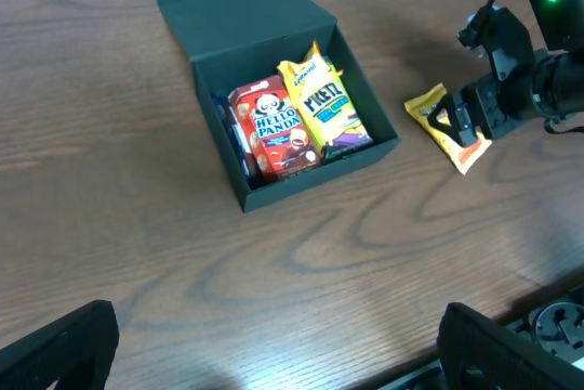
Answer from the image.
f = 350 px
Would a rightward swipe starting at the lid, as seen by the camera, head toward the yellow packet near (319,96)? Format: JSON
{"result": "yes"}

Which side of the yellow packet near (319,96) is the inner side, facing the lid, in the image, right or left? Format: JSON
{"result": "left"}

